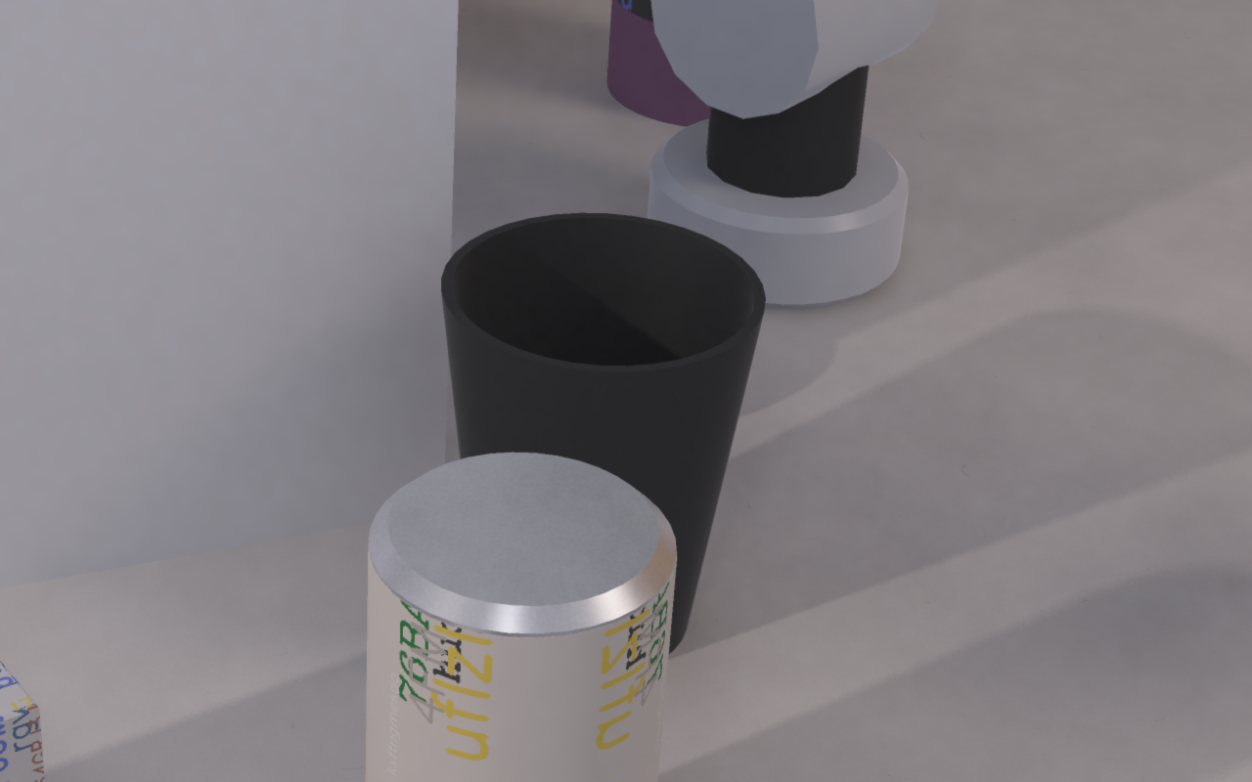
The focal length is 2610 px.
1. what is distance of the cup at (607,319) to the camera
Answer in cm. Number only.
73.0
2. Which is further into the scene, the spot at (139,422) or the spot at (988,105)?
spot at (988,105)
3. What is the distance between the camera and the spot at (79,373)? Answer in cm. Number only.
70.7
4. Can you estimate how far the cup at (607,319) is from the spot at (791,88)? Answer in cm. Number only.
15.4
5. Please tell me whether the spot at (481,474) or the spot at (1153,31) is farther from the camera.
spot at (1153,31)
6. Between the spot at (791,88) and the spot at (409,238), what's closest to the camera?
spot at (409,238)
7. Distance, the spot at (1153,31) to the spot at (988,105)? Answer in cm. Number only.
11.7
